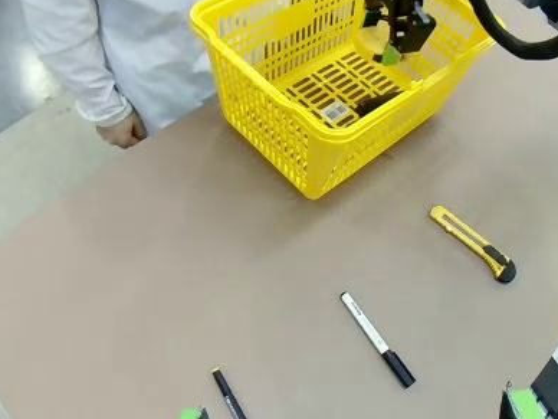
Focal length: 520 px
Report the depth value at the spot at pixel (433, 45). 76 centimetres.
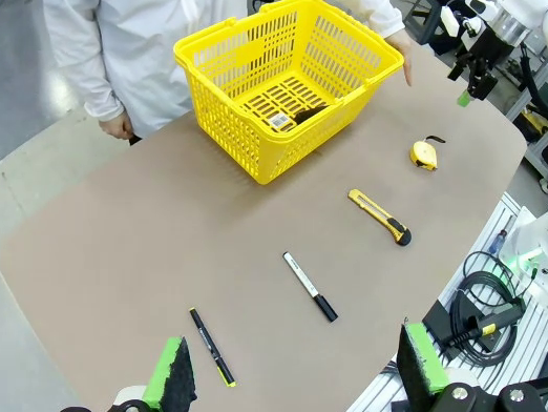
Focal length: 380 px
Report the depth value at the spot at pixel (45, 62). 201 centimetres.
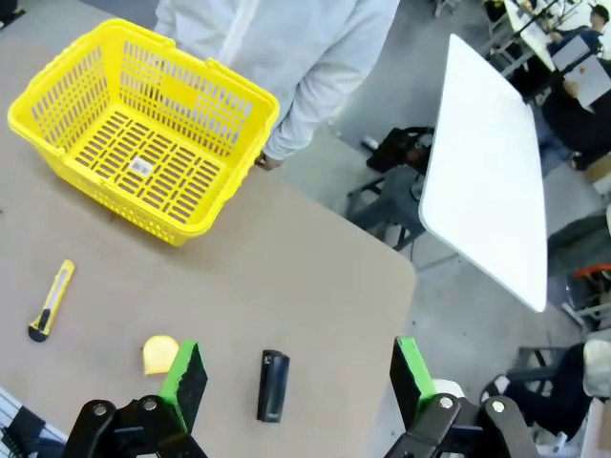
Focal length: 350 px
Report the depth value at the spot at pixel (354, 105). 198 centimetres.
